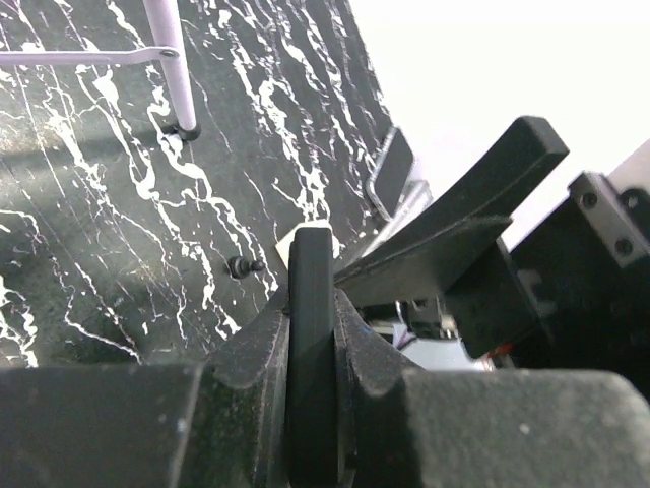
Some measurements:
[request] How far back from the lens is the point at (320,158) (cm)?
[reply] 48.5
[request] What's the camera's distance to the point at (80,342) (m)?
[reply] 0.263
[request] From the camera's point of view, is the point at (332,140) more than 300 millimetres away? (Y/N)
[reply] Y
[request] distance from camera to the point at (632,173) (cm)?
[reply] 13.4
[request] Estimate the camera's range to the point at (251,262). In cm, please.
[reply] 36.1
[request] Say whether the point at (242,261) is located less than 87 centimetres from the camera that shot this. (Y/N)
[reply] Y
